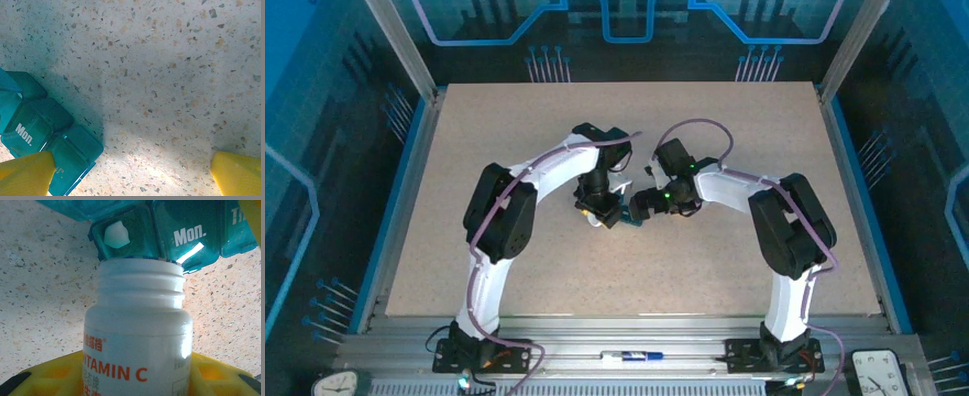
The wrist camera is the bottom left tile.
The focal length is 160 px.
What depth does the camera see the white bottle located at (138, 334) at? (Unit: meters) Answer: Approx. 0.05 meters
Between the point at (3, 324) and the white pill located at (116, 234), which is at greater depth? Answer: The point at (3, 324)
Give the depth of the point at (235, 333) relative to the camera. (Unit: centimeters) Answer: Approx. 15 centimeters
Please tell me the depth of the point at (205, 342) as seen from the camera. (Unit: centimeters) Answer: Approx. 16 centimeters
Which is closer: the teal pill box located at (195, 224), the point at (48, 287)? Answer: The teal pill box located at (195, 224)
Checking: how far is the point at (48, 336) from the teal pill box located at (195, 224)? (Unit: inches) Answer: Approx. 5 inches
